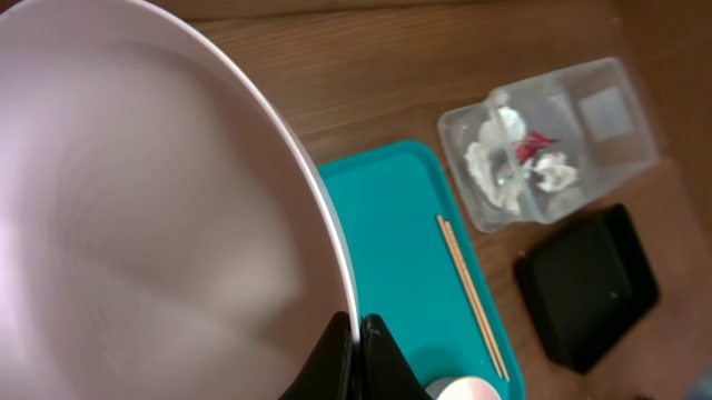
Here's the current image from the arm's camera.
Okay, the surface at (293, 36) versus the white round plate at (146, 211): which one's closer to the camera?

The white round plate at (146, 211).

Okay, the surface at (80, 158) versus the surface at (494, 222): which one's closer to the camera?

The surface at (80, 158).

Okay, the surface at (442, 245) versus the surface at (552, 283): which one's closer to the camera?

The surface at (442, 245).

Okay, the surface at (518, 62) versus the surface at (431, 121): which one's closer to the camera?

The surface at (431, 121).

